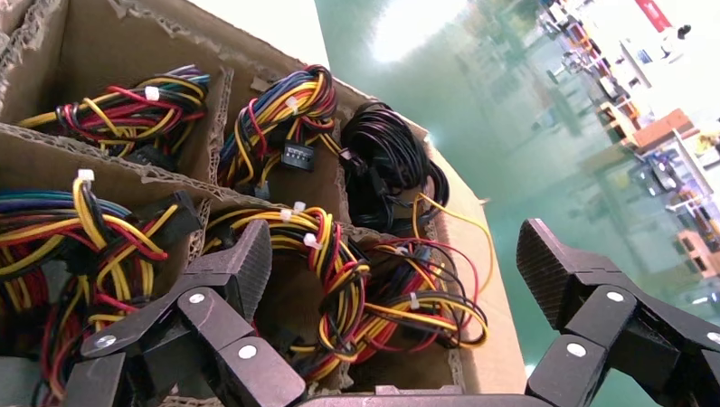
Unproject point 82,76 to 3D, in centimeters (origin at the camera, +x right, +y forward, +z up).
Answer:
(-15.5, 22.3, 7.1)

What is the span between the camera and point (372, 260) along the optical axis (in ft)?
0.798

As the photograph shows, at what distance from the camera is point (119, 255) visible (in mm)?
140

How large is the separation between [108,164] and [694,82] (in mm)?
5404

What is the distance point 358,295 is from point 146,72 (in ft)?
0.581

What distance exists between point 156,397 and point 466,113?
2.341 m

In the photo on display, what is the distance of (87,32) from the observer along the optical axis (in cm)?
20.8

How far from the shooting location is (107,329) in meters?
0.091

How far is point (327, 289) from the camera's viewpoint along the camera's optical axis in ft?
0.622

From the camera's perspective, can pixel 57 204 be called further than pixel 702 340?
Yes

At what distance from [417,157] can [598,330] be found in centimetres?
16.9

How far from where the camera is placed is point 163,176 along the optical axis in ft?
0.574

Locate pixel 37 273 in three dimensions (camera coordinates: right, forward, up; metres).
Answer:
(-0.156, 0.191, -0.034)

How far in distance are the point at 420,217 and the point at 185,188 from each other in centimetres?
14.8

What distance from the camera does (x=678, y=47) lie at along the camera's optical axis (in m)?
4.115

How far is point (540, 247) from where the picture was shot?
0.128 meters

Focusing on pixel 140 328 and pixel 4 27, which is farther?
pixel 4 27

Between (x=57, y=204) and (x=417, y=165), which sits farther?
(x=417, y=165)

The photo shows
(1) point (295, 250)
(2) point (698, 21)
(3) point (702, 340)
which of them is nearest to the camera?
(3) point (702, 340)

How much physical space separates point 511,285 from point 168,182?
1.777 m

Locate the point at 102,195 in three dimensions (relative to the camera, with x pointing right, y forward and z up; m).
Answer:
(-0.111, 0.172, 0.003)

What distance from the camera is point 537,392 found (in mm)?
68

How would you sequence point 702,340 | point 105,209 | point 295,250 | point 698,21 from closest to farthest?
point 702,340, point 105,209, point 295,250, point 698,21
